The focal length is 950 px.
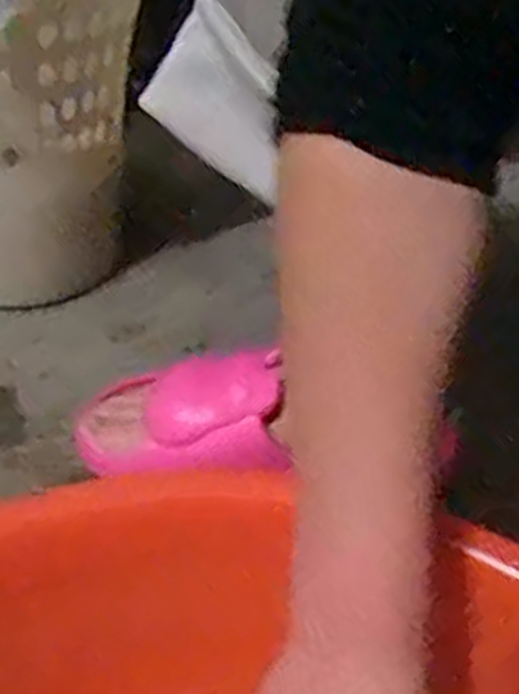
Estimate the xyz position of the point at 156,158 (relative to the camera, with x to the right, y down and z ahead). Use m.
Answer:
(-0.085, -0.156, 0.810)

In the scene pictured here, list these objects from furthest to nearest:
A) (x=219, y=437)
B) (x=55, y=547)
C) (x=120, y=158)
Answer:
1. (x=120, y=158)
2. (x=219, y=437)
3. (x=55, y=547)

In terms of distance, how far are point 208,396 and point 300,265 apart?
247mm

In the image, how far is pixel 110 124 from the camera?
2.466 ft

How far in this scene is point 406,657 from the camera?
1.222 ft

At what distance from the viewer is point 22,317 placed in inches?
30.48

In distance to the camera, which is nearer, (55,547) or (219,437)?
(55,547)

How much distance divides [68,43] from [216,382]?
25.4 centimetres

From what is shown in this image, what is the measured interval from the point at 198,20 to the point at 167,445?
26.4 cm

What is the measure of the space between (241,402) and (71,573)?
202 millimetres

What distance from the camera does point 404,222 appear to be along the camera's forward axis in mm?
379

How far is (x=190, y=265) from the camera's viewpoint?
837 mm

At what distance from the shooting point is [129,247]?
0.843 meters

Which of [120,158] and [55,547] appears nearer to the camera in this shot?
[55,547]

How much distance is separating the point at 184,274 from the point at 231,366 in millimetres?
188

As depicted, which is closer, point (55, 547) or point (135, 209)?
point (55, 547)

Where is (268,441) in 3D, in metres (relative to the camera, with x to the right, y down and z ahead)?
(0.006, 0.063, 0.622)

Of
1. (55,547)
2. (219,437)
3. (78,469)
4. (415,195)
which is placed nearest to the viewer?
(415,195)

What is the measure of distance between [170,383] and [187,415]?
0.042m

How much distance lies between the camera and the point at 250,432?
0.621 meters

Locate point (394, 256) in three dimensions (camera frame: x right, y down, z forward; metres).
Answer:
(0.055, -0.036, 0.389)

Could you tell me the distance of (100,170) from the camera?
2.540 feet

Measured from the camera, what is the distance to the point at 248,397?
630 mm
